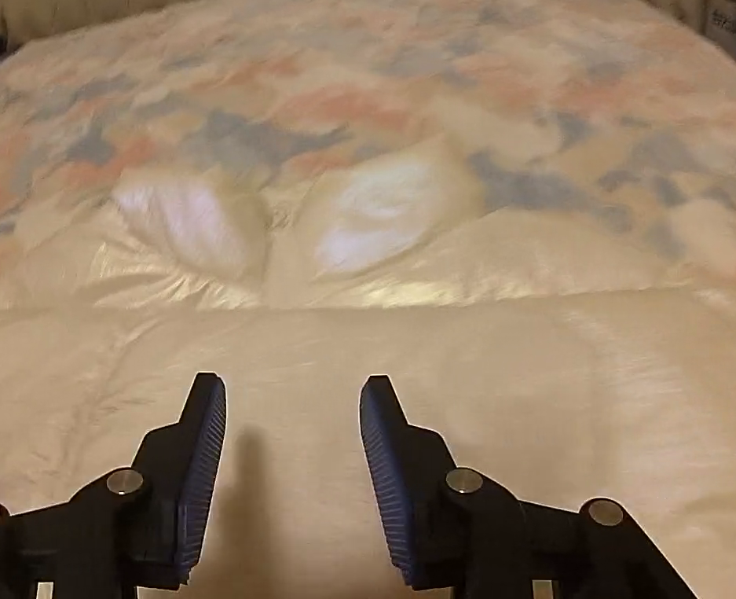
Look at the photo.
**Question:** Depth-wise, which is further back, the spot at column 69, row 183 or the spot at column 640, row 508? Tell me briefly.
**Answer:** the spot at column 69, row 183

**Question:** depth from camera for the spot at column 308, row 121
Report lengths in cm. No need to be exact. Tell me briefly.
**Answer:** Around 47 cm.

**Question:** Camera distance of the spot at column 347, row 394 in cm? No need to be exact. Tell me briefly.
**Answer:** 24 cm.

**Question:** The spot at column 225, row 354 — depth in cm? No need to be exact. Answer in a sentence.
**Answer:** I'd estimate 26 cm.

